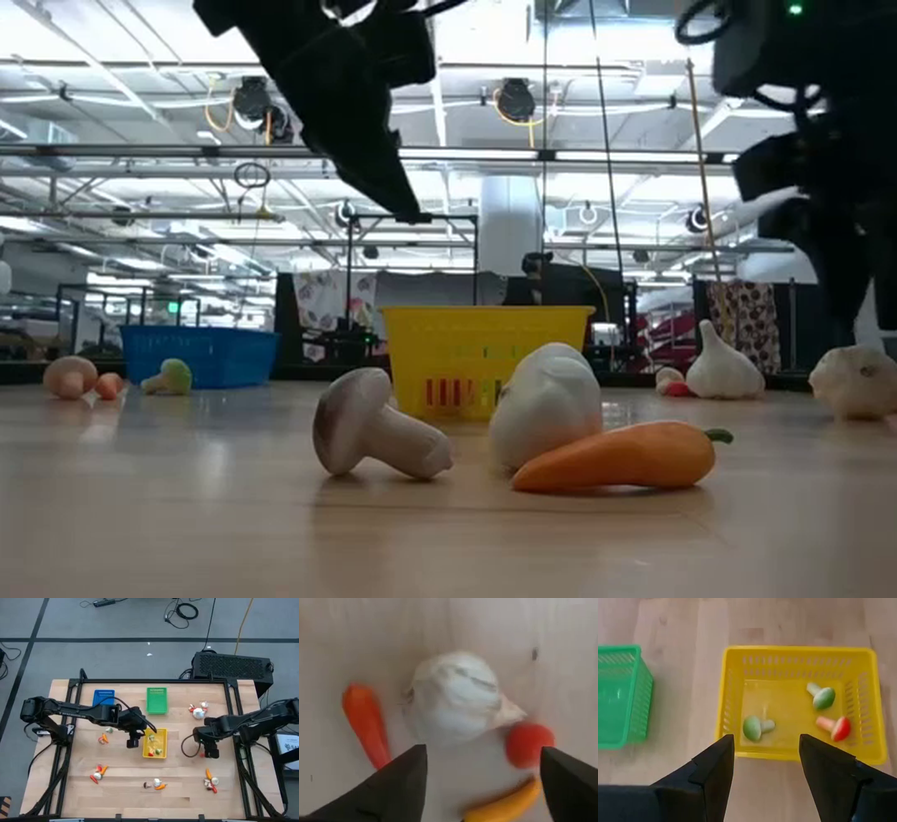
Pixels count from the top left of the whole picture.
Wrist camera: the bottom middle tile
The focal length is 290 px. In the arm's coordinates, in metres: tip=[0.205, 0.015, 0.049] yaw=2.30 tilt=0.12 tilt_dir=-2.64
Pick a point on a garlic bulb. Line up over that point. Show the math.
Garlic bulb: pixel (457, 699)
Going straight down, the gripper lands at: (481, 740)
Offset right in the image: about -0.010 m
Offset up in the image: about 0.019 m
Image right, in the arm's axes = (cos(yaw), sin(yaw)) = (cos(2.30), sin(2.30)) = (-0.666, 0.746)
Image up, in the arm's axes = (-sin(yaw), cos(yaw)) = (-0.746, -0.666)
Move = offset right * image right + offset up * image up = -0.010 * (-0.666, 0.746) + 0.019 * (-0.746, -0.666) = (-0.008, -0.020) m
Goal = tip + move = (0.205, 0.015) + (-0.008, -0.020) = (0.197, -0.005) m
Distance to move = sqrt((-0.008)^2 + (-0.020)^2) = 0.022 m
Lined up already (within 0.02 m)? 0.022 >= 0.02, so no
